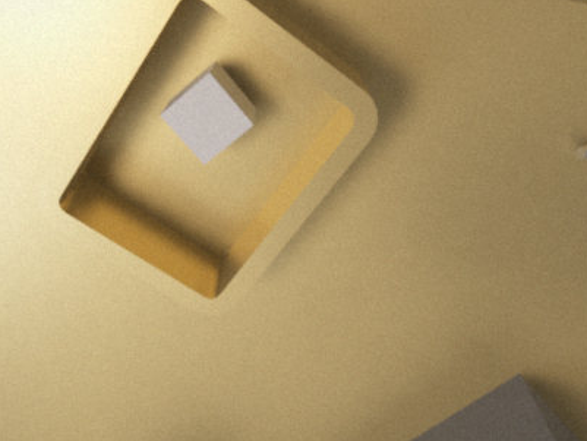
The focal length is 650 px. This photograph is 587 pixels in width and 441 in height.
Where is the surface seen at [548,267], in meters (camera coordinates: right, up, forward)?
(0.111, -0.021, 0.284)

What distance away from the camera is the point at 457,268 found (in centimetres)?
28.4

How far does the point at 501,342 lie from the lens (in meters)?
0.299

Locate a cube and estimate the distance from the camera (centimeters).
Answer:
[210, 113], 22.8 centimeters

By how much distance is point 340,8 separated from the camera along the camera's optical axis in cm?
24.0

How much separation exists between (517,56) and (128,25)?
145mm

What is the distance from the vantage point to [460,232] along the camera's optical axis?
0.276 meters

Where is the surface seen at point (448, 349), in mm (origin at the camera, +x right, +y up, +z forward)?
(73, -60, 301)

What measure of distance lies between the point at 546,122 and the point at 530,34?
35 millimetres

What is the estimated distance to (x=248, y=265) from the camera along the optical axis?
0.785ft

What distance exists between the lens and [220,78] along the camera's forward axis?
9.08 inches

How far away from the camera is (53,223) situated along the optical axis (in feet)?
0.759

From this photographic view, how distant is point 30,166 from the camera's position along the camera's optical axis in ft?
0.860
